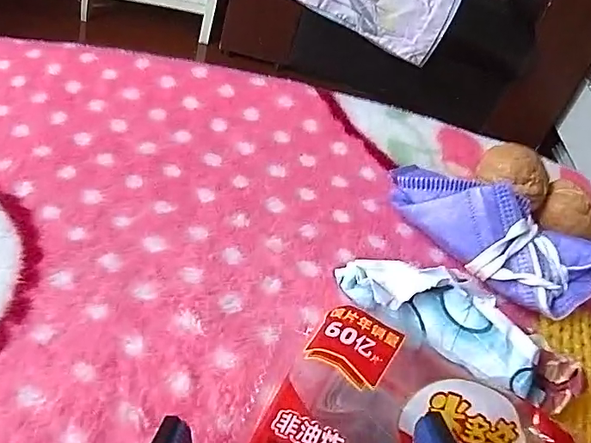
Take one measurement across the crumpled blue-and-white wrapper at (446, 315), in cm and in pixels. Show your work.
Real size ≈ 6.8 cm
Edge pixels: (352, 260), (536, 368)
Apparent size = √((536 − 352)² + (368 − 260)²) = 213 px
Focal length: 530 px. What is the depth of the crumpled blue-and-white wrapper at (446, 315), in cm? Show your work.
Distance from the camera = focal length × real size ÷ apparent size = 530 × 6.8 ÷ 213 = 16.9 cm
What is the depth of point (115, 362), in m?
0.148
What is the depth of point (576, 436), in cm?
16.5
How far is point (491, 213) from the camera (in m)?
0.201
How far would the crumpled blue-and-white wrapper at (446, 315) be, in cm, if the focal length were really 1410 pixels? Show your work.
Distance from the camera = focal length × real size ÷ apparent size = 1410 × 6.8 ÷ 213 = 45.0 cm
